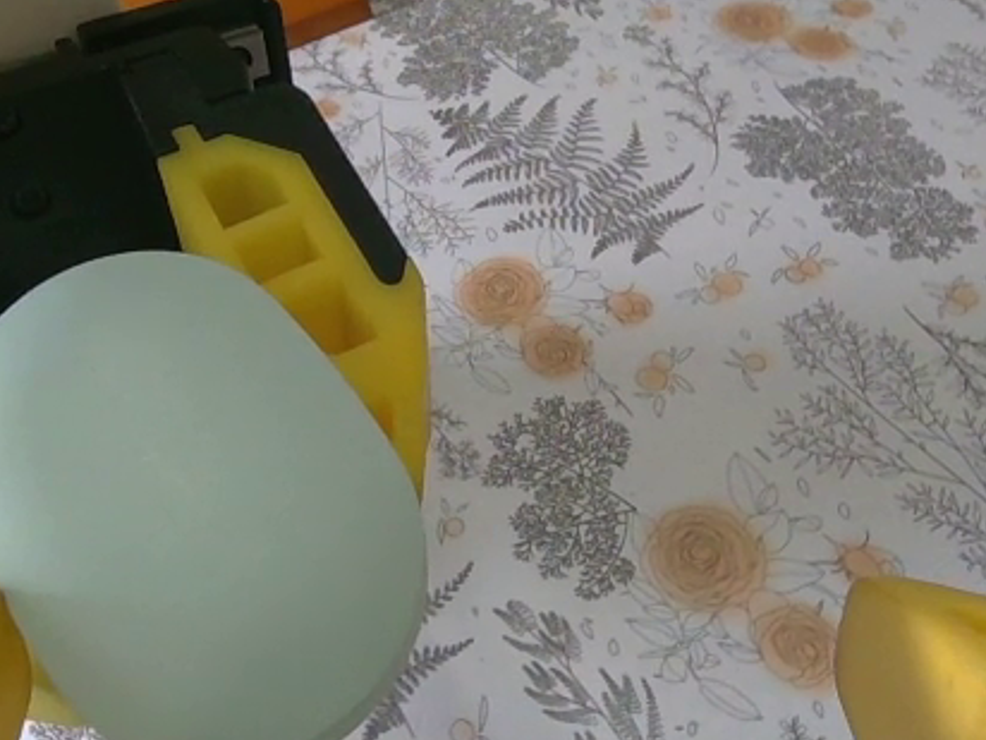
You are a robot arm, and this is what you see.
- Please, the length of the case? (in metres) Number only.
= 0.058
